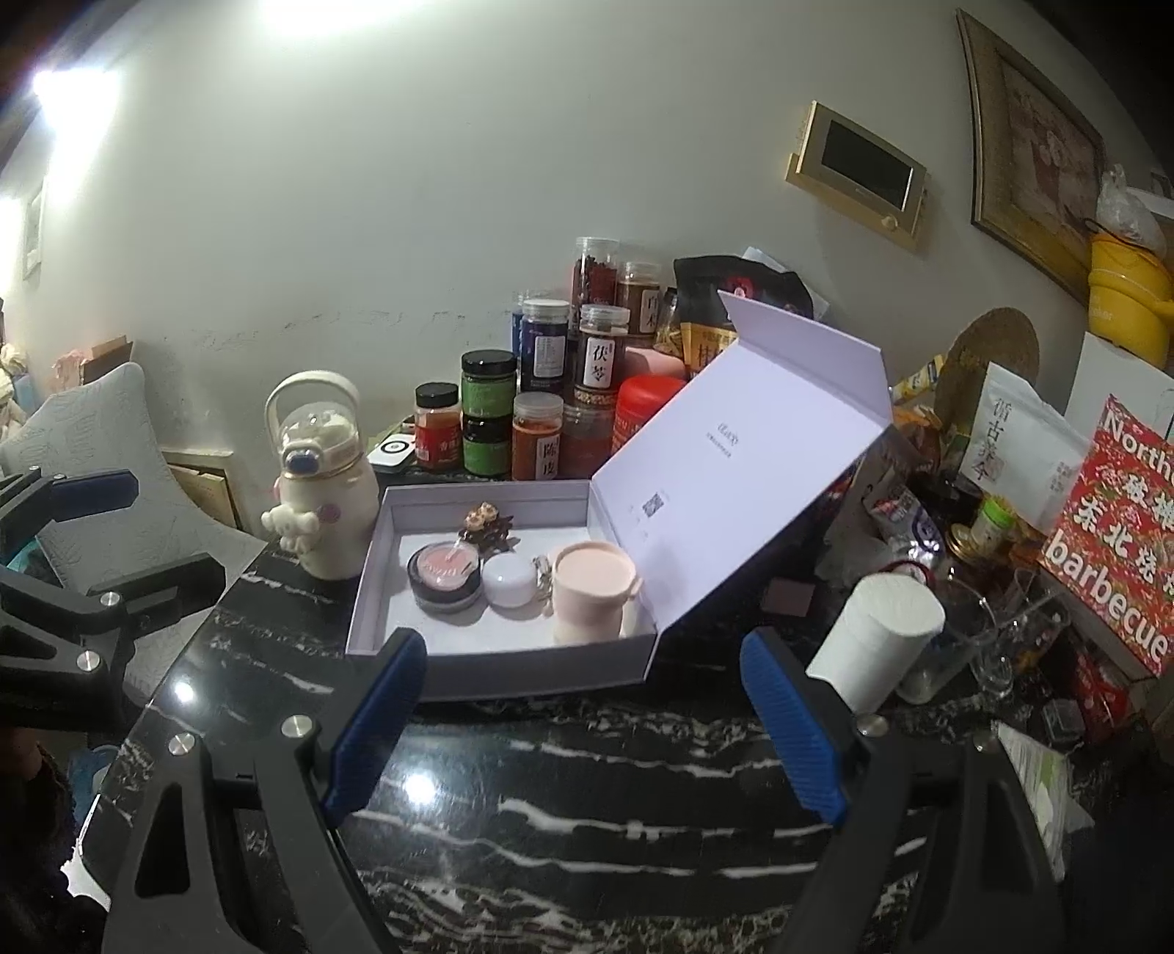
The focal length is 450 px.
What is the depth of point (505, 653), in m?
0.290
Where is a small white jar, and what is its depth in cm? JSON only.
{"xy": [518, 580], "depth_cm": 38.2}
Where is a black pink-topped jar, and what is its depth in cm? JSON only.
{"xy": [445, 580], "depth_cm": 36.4}
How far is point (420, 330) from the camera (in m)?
0.641
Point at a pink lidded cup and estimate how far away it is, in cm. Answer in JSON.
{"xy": [591, 599], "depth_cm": 29.4}
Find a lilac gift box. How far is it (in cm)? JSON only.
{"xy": [507, 672], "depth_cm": 30.2}
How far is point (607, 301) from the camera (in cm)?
55.8
